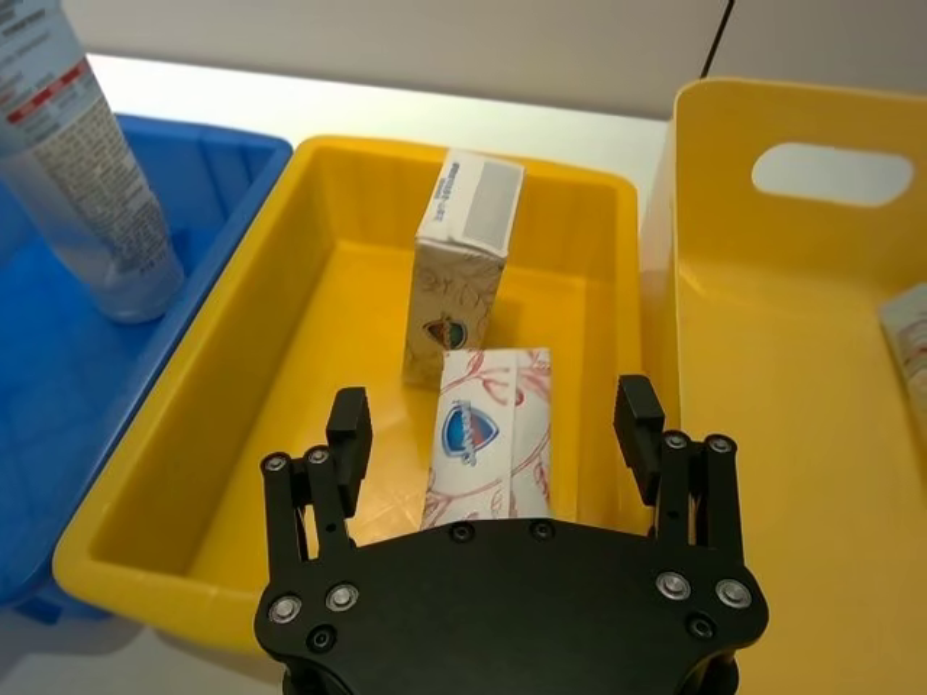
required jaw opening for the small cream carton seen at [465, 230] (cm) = 3
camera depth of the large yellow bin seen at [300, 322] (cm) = 30
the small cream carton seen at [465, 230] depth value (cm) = 19
